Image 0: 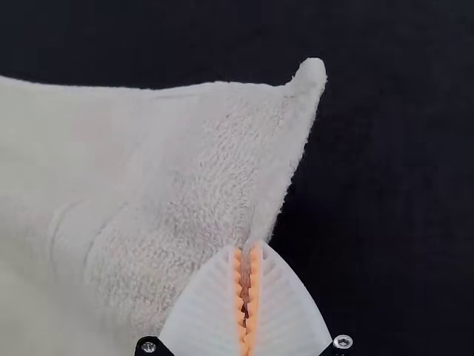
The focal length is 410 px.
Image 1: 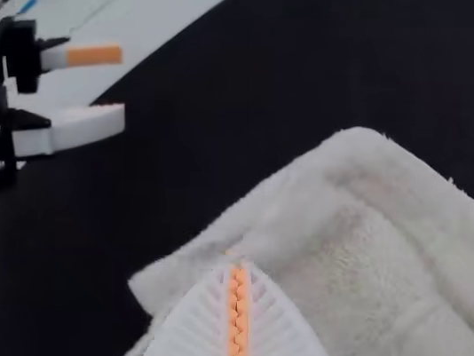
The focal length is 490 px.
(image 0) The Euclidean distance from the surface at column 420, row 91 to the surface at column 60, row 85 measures 9.9 inches.
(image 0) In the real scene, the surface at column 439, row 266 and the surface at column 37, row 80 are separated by 12.3 inches, point to point.
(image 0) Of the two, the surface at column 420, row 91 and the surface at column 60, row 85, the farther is the surface at column 60, row 85.
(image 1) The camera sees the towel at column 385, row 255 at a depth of 8.0 inches.
